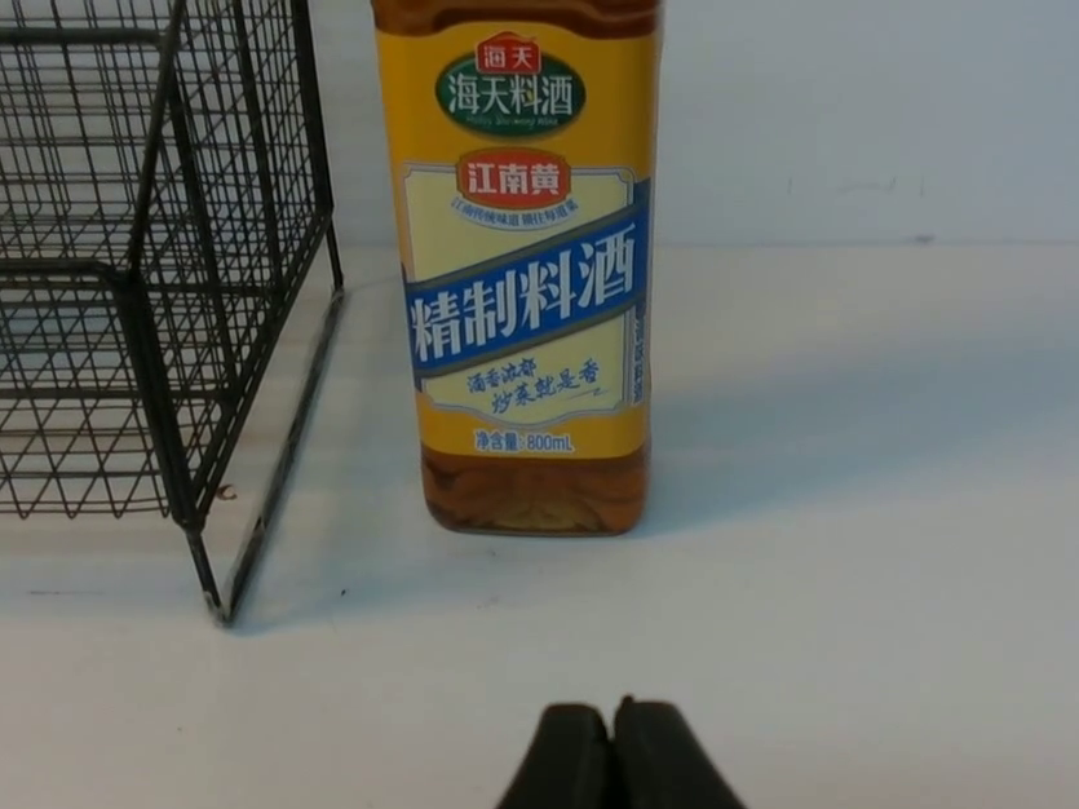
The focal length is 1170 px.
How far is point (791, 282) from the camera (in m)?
0.542
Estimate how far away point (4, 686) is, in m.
0.339
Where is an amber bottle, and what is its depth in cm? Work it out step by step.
Position in the image: (529, 257)
Edges: (402, 268), (649, 268)
Span in the image = 649 - 402 = 247 px
Actual span: about 7.1 cm
Distance from the camera = focal length * actual span / span in the image = 1170 * 7.1 / 247 = 33.6 cm
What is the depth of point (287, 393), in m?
0.465
